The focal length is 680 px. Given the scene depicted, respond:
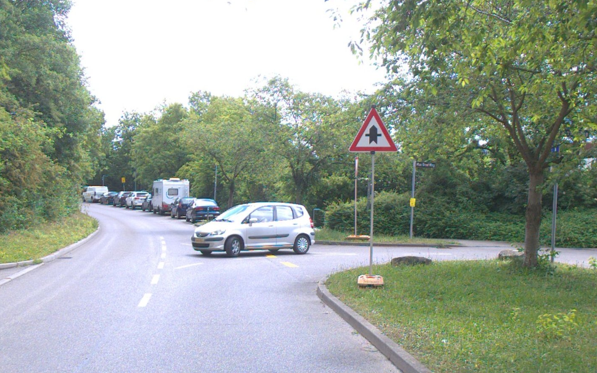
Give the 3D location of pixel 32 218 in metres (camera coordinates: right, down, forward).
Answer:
(-9.58, 1.12, 24.23)

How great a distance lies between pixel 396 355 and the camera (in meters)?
6.75

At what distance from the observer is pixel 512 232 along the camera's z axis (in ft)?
86.9

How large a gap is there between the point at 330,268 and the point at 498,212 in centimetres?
1474

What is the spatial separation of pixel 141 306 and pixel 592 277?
8841 mm

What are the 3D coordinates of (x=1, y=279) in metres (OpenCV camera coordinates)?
(-5.66, 1.68, 12.74)

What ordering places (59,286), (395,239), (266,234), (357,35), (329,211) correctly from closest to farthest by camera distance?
1. (357,35)
2. (59,286)
3. (266,234)
4. (395,239)
5. (329,211)

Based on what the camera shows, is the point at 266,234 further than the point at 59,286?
Yes

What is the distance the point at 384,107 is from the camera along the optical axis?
40.5ft

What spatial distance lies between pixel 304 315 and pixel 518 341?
10.7 feet

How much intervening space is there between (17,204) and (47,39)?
548cm

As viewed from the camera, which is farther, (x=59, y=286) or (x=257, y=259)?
(x=257, y=259)

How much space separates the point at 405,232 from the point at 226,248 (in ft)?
39.4

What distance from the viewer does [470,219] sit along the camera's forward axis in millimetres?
27967

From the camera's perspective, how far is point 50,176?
2508 cm

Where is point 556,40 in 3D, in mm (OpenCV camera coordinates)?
(2515, -1359, 6804)

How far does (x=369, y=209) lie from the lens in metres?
30.6

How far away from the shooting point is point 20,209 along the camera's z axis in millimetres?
23114

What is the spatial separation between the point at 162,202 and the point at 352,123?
4338 cm

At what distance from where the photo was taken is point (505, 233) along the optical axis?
87.9ft

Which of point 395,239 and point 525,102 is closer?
point 525,102

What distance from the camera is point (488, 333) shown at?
7.55 m

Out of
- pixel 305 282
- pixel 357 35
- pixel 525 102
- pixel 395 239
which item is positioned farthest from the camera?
pixel 395 239
